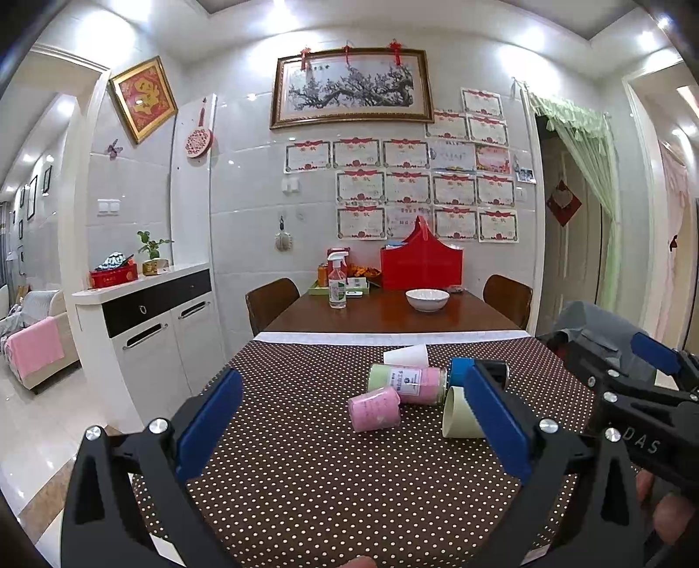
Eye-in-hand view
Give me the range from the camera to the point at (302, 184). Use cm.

145.4

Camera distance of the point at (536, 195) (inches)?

52.4

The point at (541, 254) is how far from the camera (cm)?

141.1

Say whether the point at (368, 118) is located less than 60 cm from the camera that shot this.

no

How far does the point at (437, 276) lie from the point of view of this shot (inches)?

51.5

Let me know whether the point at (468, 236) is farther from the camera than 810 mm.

yes

